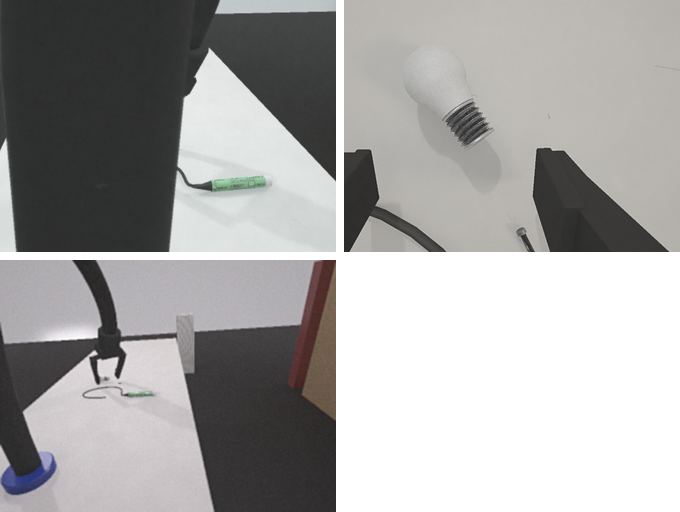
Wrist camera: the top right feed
Question: Estimate the distance from the fingertips to the bulb.
Options: 0.018 meters | 0.010 meters | 0.067 meters | 0.035 meters
Answer: 0.035 meters

